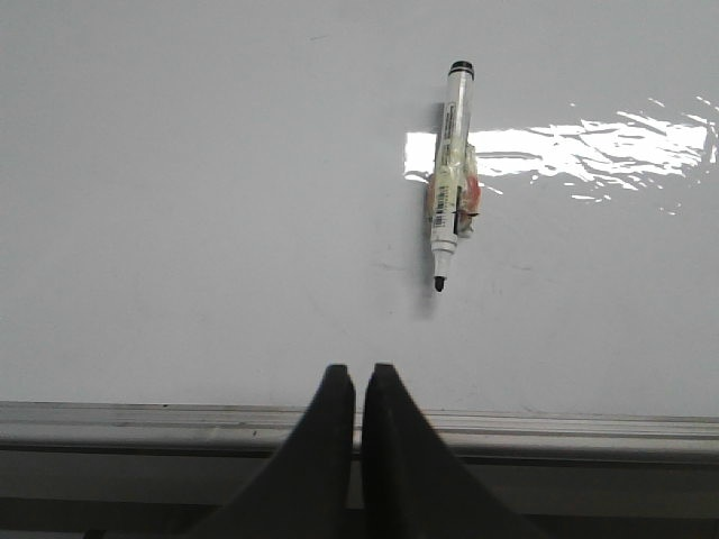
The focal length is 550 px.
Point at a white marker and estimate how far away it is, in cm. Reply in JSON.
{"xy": [452, 181], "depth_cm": 30.0}
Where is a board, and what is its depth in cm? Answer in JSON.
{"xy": [170, 202], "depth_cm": 32.5}
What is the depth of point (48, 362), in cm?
29.6
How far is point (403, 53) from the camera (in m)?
0.358
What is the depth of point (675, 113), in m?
0.342
